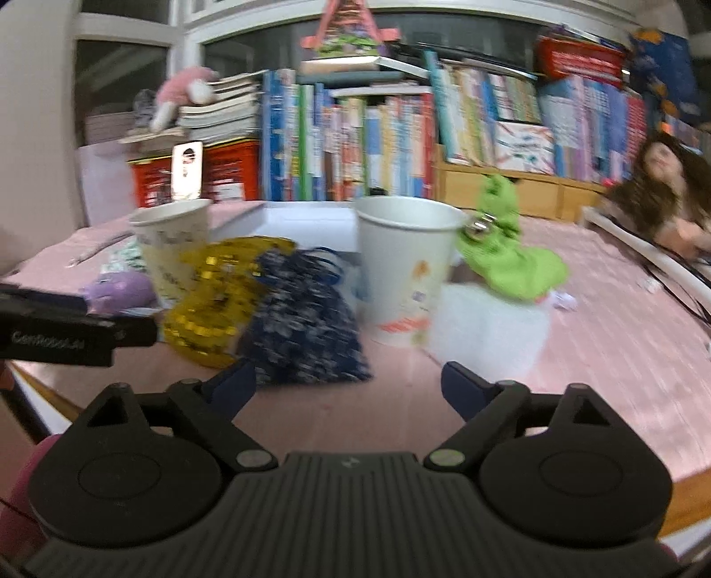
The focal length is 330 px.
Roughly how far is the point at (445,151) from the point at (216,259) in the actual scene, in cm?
51.6 cm.

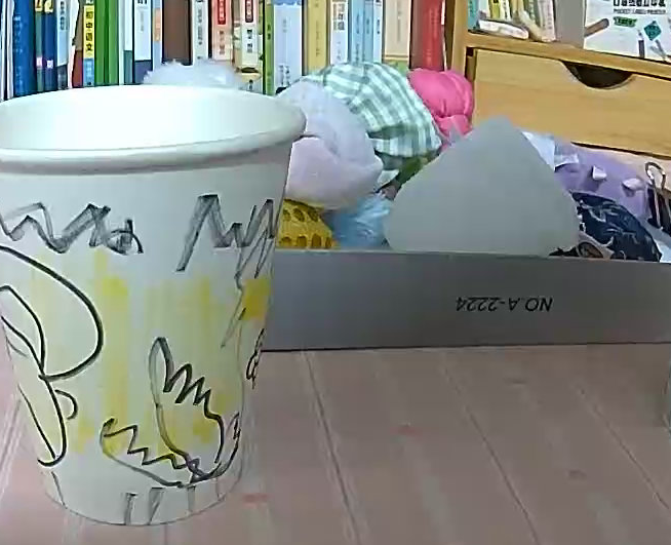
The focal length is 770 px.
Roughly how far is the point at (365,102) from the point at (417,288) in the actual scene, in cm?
12.5 cm.

